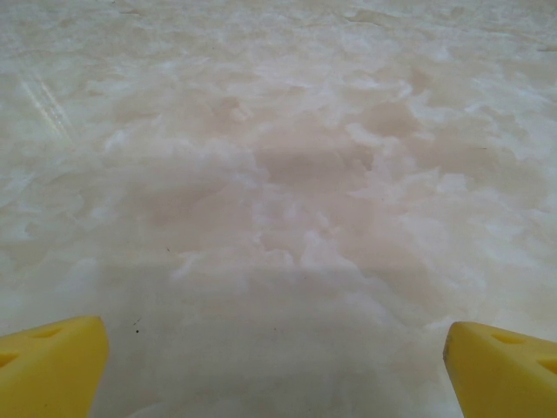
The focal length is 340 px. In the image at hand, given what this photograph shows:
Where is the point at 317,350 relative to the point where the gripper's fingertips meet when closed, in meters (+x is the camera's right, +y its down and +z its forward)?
(0.018, 0.023, 0.047)

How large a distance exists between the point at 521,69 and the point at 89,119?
32.1 cm

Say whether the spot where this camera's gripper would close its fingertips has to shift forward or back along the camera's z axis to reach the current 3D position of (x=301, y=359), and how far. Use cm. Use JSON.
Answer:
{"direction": "forward", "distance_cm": 4.5}

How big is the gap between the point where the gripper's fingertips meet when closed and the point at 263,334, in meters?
0.054

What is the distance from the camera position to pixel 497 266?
163mm

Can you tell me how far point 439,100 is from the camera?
239 mm

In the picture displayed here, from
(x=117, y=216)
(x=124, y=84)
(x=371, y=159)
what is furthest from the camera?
(x=124, y=84)

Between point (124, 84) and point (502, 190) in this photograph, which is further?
point (124, 84)

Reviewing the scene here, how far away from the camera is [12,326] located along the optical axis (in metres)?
0.146

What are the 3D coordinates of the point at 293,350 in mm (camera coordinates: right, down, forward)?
(9, 57, 141)

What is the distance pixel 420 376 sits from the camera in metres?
0.135

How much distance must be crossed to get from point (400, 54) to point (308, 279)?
0.699 feet

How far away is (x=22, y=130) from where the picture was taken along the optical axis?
221mm

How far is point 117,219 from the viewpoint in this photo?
0.180 metres

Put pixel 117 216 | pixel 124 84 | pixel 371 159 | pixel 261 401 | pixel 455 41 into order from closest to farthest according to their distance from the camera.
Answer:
1. pixel 261 401
2. pixel 117 216
3. pixel 371 159
4. pixel 124 84
5. pixel 455 41

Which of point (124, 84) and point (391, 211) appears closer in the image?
point (391, 211)

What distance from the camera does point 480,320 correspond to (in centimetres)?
14.9

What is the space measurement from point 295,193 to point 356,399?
0.338 feet

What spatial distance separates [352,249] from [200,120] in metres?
0.131

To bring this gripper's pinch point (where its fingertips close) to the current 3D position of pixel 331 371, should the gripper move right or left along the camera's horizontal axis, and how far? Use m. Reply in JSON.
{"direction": "right", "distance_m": 0.023}

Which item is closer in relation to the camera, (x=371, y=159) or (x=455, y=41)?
(x=371, y=159)

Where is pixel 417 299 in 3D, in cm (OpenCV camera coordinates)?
(6.5, 3.9, 15.4)

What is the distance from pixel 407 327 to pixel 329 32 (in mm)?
252

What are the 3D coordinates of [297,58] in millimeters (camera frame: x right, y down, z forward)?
(19, -121, 269)

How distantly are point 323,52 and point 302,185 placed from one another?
141 millimetres

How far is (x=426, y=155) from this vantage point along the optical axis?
0.681ft

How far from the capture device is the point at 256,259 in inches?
6.54
